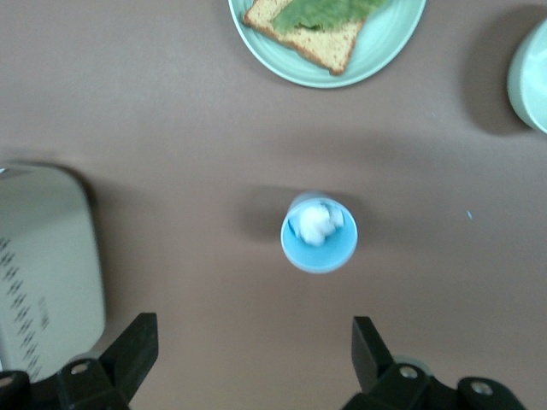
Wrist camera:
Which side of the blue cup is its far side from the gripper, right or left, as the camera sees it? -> right
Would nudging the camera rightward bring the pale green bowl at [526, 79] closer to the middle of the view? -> yes
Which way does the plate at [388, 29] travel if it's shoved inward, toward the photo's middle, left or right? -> left
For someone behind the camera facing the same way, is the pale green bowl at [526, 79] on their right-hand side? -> yes
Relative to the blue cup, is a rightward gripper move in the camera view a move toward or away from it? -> toward
